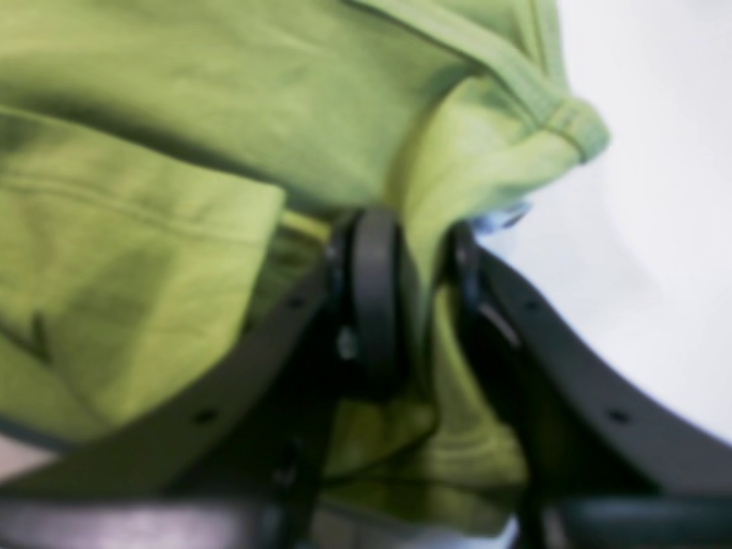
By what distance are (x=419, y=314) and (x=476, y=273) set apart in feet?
0.057

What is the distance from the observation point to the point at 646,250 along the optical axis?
12.9 cm

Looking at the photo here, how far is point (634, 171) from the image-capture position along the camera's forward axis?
136 mm

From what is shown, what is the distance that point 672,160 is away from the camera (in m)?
0.137

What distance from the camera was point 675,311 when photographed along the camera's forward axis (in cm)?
12.4

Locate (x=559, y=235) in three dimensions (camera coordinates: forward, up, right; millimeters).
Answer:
(133, 13, 65)

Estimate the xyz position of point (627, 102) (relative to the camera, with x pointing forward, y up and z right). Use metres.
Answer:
(0.143, 0.063, 0.096)

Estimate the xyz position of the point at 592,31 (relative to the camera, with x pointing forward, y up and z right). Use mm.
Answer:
(152, 94, 88)

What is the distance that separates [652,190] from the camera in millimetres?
134

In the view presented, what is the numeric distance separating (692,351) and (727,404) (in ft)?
0.061

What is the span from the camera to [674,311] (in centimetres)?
12.4

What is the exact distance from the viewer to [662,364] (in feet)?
0.394

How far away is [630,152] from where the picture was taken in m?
0.138

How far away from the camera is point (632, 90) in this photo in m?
0.144
